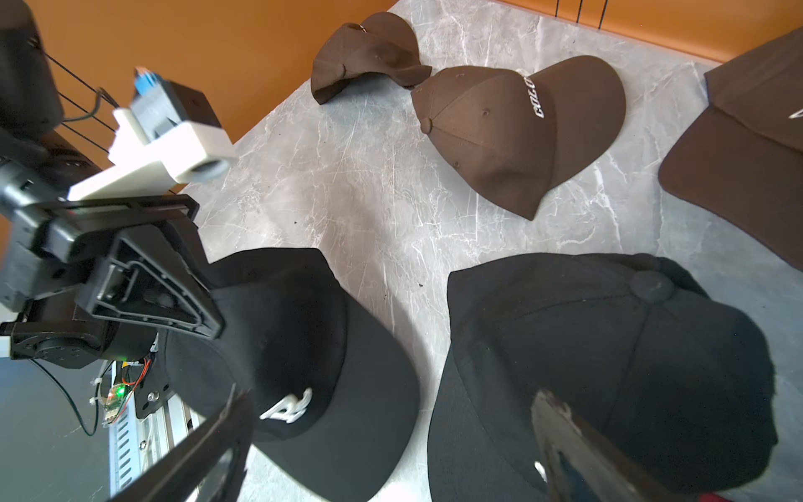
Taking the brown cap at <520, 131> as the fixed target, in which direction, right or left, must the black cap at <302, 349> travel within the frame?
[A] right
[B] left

[A]

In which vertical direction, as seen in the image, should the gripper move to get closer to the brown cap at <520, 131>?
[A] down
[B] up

[B]

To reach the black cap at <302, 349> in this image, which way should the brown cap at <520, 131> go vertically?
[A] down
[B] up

[A]

